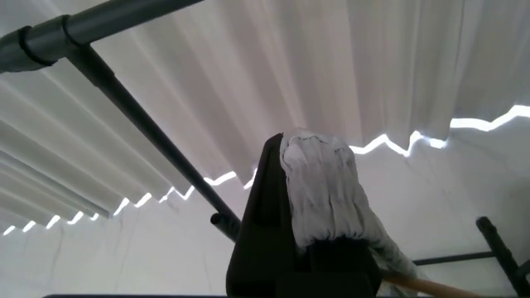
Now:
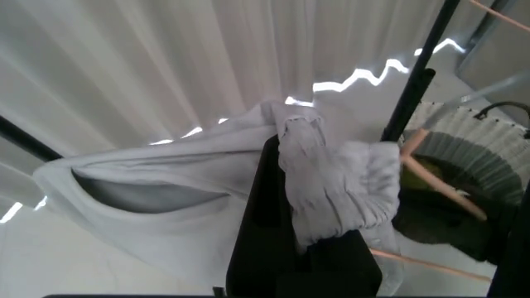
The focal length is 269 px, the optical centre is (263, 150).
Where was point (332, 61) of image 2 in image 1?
[482, 95]
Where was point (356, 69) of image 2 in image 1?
[515, 106]
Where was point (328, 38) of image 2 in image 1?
[483, 67]
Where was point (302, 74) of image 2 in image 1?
[438, 109]
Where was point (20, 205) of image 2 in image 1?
[150, 195]
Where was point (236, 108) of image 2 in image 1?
[352, 137]
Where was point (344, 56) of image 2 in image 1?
[501, 89]
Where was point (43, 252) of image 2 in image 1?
[158, 240]
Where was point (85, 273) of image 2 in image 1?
[185, 270]
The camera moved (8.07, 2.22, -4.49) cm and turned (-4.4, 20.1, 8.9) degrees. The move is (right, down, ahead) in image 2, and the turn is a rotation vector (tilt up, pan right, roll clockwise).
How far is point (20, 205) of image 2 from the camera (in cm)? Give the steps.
In image 1: (150, 195)
Lens distortion: small
Without the rotation = (150, 195) rotated by (4.4, -20.1, -8.9) degrees = (26, 212)
Shift in y = 212 − 205 = 7 px, too small to triangulate
Estimated depth ≈ 135.1 cm
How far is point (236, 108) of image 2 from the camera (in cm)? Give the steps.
In image 1: (352, 137)
Lens distortion: small
Without the rotation = (352, 137) rotated by (4.4, -20.1, -8.9) degrees = (251, 111)
Shift in x = 251 − 236 = 15 px
Pixels from centre = 251 − 263 = -12 px
Depth = (focal length × move right − pixels from centre × move ahead) ÷ shift = (269 × 8.07 − (-12) × (-4.49)) ÷ 15 = (2170.83 − 53.88) ÷ 15 = 2116.95 ÷ 15 = 141.1 cm
